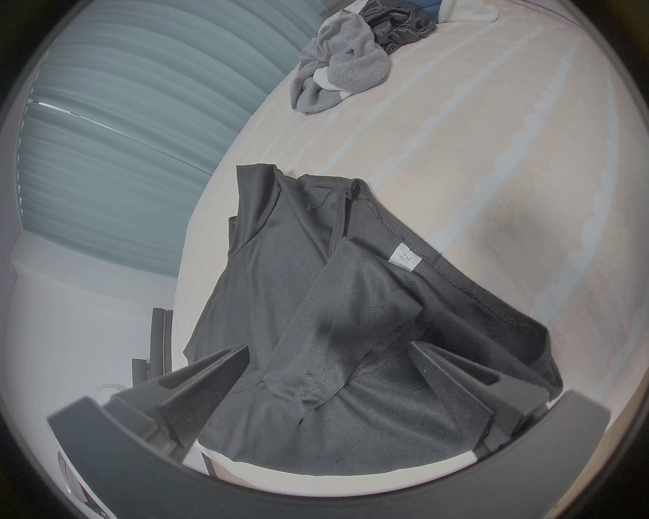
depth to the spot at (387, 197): 13.6 centimeters
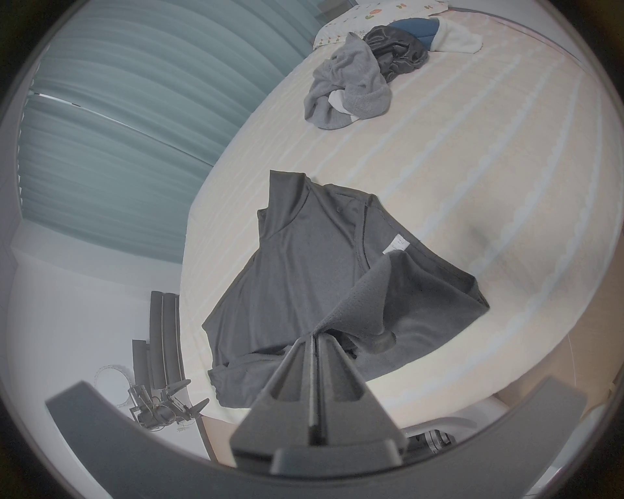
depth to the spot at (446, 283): 14.9 centimeters
